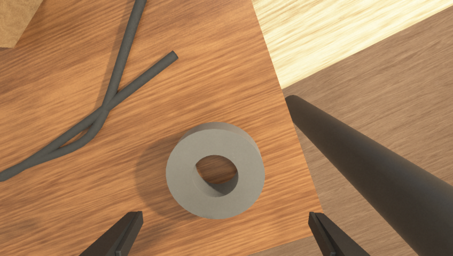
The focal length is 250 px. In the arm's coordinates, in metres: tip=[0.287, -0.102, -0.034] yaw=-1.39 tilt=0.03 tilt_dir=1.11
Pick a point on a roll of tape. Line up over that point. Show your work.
Roll of tape: pixel (205, 192)
Going straight down, the gripper lands at: (227, 167)
Gap right in the picture ≈ -0.015 m
Gap up in the picture ≈ -0.011 m
Picture right, in the arm's axes = (cos(yaw), sin(yaw)) = (cos(-1.39), sin(-1.39)) = (0.180, -0.984)
Picture up, in the arm's axes = (-sin(yaw), cos(yaw)) = (0.984, 0.180)
Move = gap right · picture right + gap up · picture up = -0.015 · (0.180, -0.984) + (-0.011) · (0.984, 0.180) = (-0.014, 0.013) m
Goal = tip + move = (0.287, -0.102) + (-0.014, 0.013) = (0.273, -0.089) m
Distance to move = √((-0.014)² + 0.013²) = 0.019 m
Lined up to begin with (within 0.02 m)? 0.019 < 0.02, so yes
